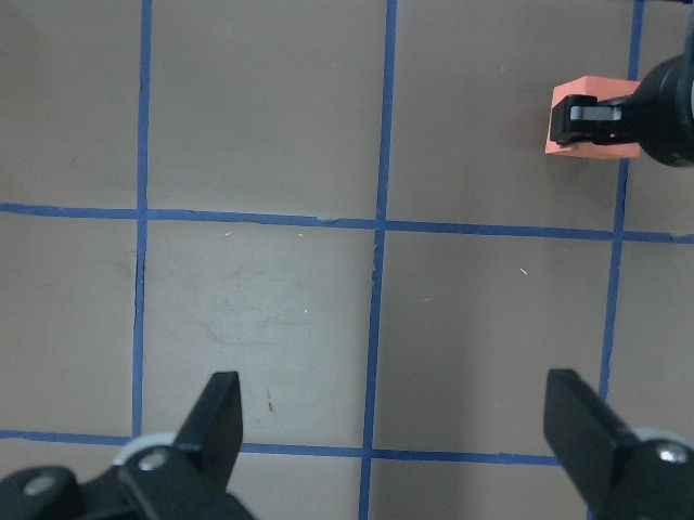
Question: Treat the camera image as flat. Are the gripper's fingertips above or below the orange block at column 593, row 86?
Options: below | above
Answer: below

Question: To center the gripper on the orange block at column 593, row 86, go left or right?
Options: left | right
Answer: right

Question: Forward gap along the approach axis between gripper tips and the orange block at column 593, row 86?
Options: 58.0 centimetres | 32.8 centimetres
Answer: 32.8 centimetres

